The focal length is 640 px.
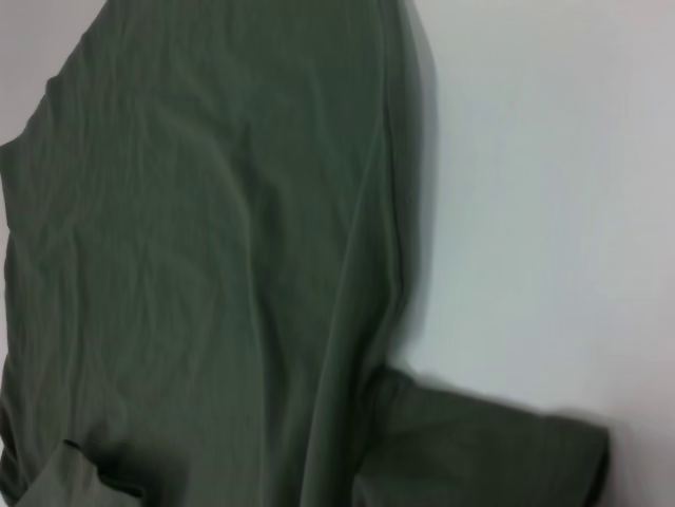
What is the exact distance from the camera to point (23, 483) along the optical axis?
526mm

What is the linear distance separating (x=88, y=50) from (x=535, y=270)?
0.50 metres

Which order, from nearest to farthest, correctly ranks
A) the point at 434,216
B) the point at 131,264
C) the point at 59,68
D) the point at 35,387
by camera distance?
the point at 434,216 < the point at 131,264 < the point at 35,387 < the point at 59,68

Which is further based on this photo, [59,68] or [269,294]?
[59,68]

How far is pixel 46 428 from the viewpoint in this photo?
517 mm

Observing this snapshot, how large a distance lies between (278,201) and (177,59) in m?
0.18

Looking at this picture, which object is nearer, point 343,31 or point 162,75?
point 343,31

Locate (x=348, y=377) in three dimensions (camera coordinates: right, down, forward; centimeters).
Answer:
(0.2, 5.2, 27.5)

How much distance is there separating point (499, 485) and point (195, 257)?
0.24 meters

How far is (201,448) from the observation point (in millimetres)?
358

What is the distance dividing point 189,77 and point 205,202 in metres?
0.10

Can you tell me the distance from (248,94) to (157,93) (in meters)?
0.12

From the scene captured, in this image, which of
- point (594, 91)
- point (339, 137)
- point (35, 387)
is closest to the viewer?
point (594, 91)

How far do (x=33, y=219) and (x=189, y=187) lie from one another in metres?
0.28

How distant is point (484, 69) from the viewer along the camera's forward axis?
0.842ft

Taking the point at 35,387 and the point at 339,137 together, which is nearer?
the point at 339,137

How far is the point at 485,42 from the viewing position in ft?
0.85

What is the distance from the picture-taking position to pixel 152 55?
1.582ft

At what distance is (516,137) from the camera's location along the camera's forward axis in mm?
241

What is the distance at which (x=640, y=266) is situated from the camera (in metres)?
0.20

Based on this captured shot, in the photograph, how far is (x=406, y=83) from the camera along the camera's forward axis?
28.4cm

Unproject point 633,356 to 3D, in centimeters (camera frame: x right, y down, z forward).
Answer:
(8.9, 3.1, 19.9)

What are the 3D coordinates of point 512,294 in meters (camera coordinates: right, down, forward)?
(0.061, 0.014, 0.233)
